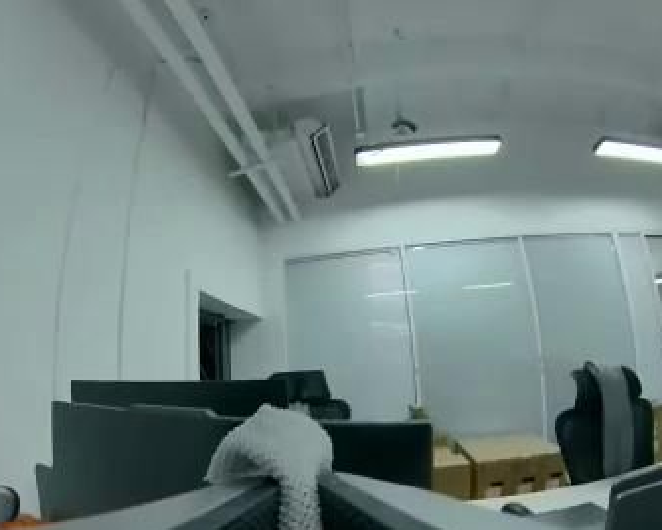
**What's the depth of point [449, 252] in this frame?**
2.913 metres

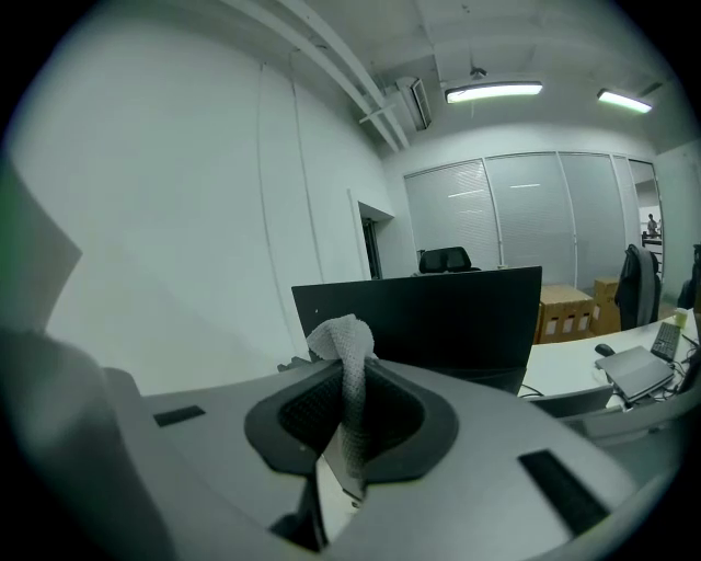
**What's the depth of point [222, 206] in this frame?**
0.546 metres

